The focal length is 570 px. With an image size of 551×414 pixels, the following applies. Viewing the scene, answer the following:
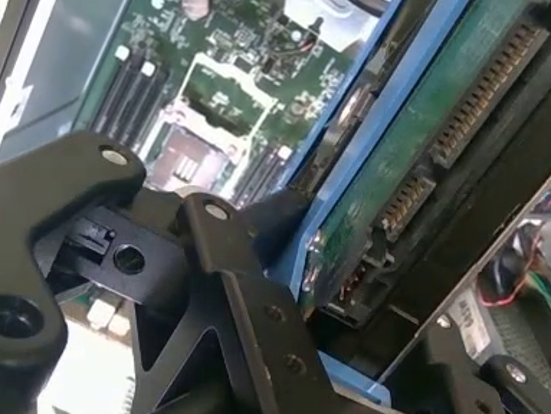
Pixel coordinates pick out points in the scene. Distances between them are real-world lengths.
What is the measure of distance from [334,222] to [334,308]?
2.1 cm

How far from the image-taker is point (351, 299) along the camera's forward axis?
0.375 ft

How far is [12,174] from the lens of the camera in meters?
0.094

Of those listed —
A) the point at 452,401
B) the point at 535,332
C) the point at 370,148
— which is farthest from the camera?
the point at 535,332

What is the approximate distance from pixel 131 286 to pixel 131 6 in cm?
36.7

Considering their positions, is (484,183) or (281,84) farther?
(281,84)

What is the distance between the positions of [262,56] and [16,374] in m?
0.393

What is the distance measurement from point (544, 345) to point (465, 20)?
1.198 ft

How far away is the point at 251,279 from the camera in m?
0.094

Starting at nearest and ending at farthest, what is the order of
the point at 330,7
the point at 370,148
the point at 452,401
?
the point at 452,401
the point at 370,148
the point at 330,7

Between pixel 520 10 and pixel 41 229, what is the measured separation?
3.37 inches

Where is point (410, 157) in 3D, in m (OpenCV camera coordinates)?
(0.026, -0.010, 0.110)

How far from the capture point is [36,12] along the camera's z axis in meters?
0.298

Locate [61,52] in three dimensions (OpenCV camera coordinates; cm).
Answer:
(-12.8, -9.2, 35.6)

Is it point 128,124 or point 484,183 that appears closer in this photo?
point 484,183

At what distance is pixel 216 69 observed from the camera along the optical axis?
441 mm

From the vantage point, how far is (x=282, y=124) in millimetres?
454

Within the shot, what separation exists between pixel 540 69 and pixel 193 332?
2.90 inches

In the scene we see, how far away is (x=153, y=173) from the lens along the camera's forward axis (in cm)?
47.9

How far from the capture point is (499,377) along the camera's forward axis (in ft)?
0.369

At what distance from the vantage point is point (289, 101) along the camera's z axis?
446 mm

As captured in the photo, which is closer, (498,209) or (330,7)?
(498,209)

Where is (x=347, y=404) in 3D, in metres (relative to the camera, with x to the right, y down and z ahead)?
(0.012, 0.032, 0.090)
